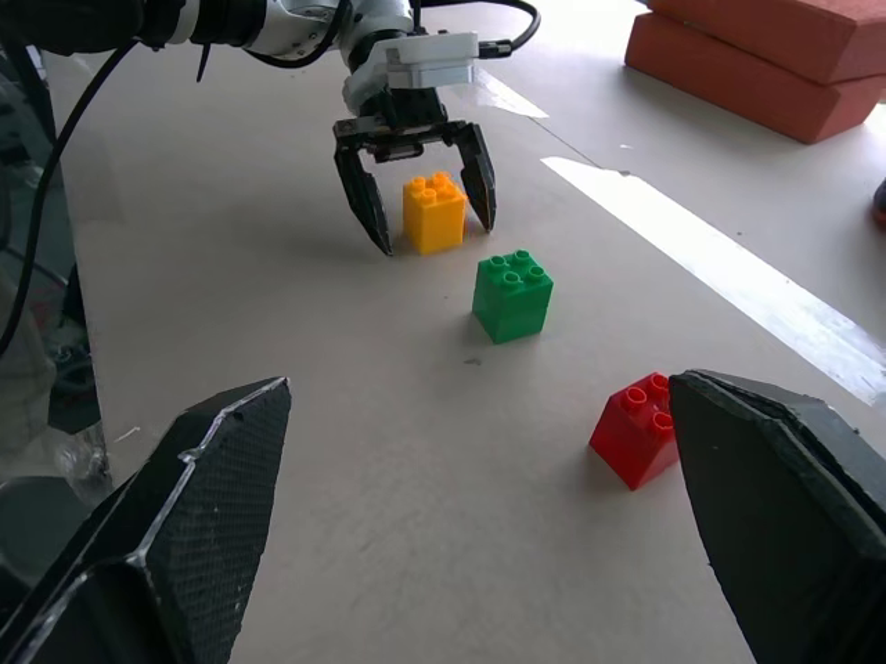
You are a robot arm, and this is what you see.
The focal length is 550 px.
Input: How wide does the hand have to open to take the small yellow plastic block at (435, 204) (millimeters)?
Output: 38 mm
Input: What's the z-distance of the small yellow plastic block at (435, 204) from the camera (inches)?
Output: 13.3 in
